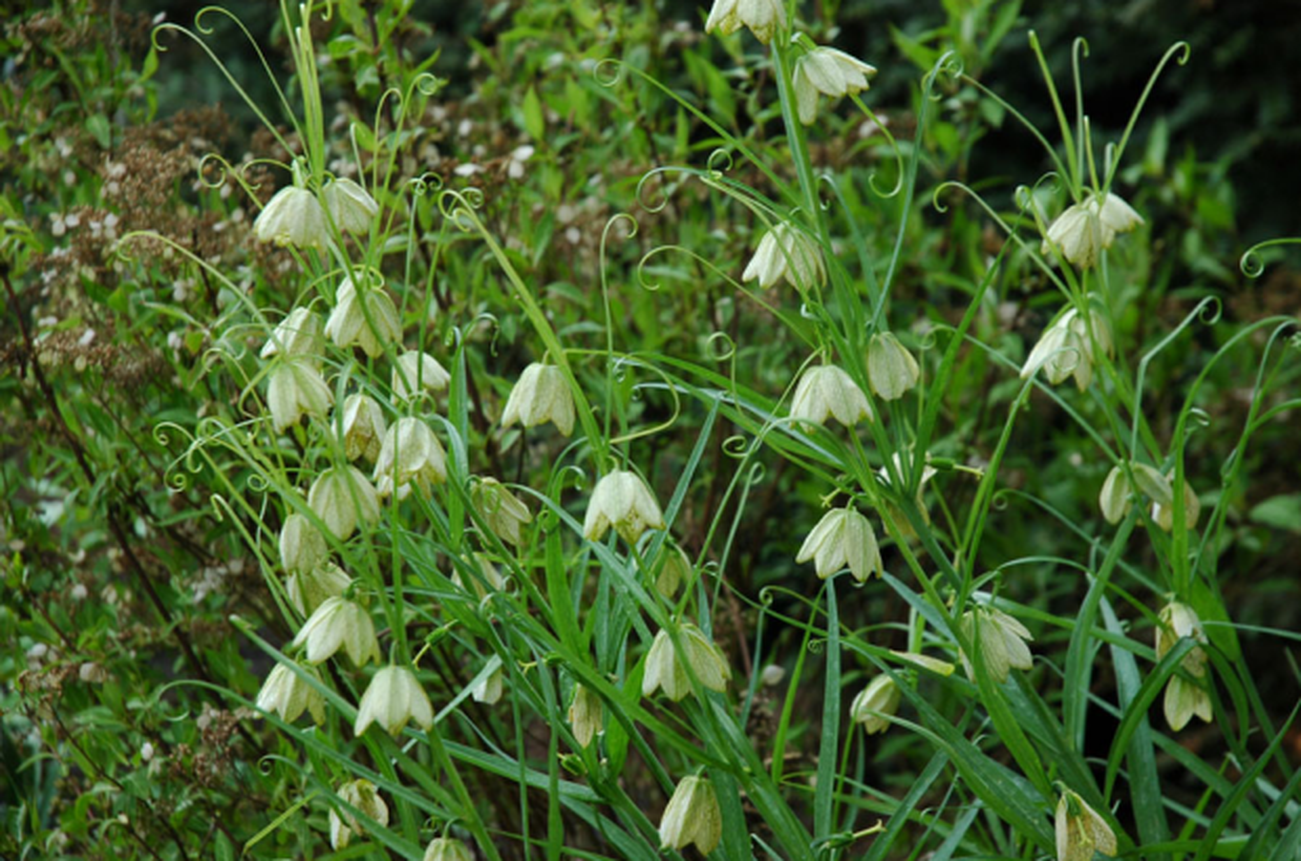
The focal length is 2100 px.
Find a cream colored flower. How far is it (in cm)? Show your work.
Pixel: (842, 547)
Opposite edges: (806, 538), (880, 555)
Span in the image = sqrt((880 - 806)**2 + (555 - 538)**2) = 76 px
Physical span ~ 3.0 cm
Distance from the camera = focal length * physical span / span in the image = 2100 * 3.0 / 76 = 82.9 cm
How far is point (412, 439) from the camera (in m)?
0.791
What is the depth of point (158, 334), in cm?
112.0
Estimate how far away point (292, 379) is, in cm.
79.6
